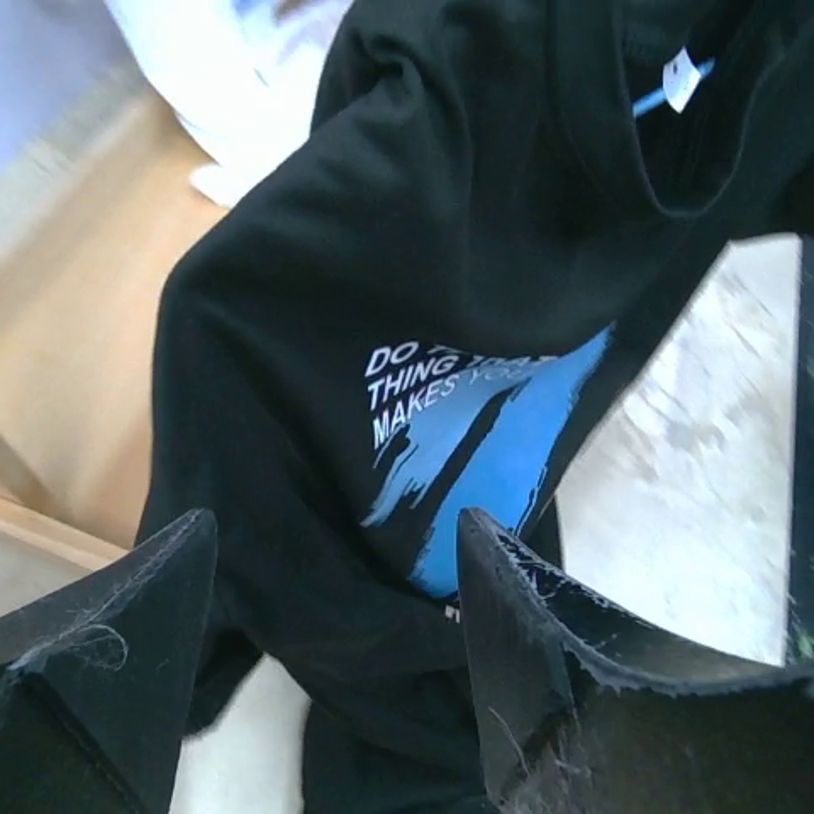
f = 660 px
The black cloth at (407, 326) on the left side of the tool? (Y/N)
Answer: N
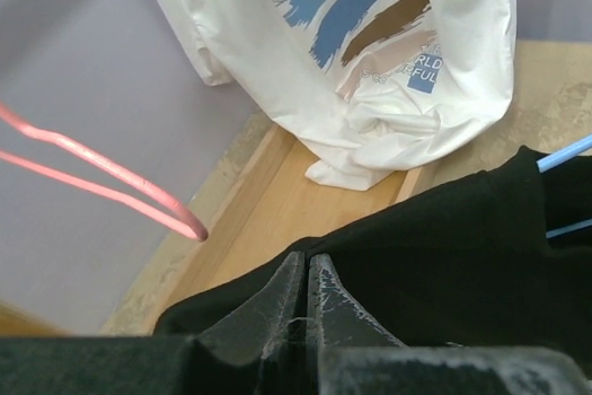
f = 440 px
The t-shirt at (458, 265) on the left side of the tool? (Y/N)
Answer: N
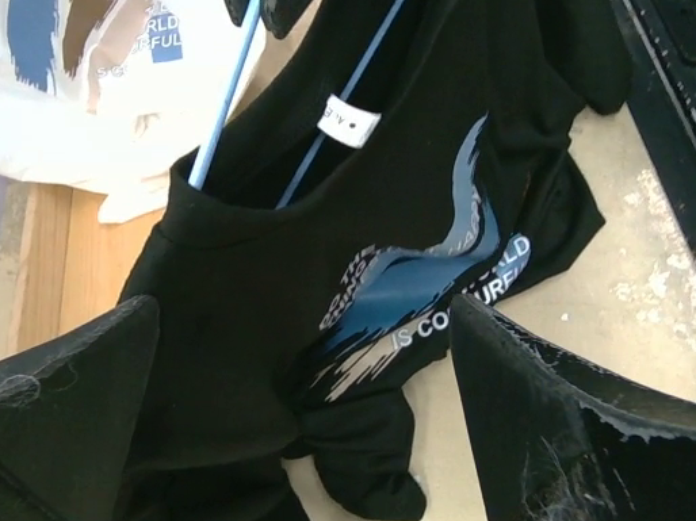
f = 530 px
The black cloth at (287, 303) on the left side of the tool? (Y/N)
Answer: Y
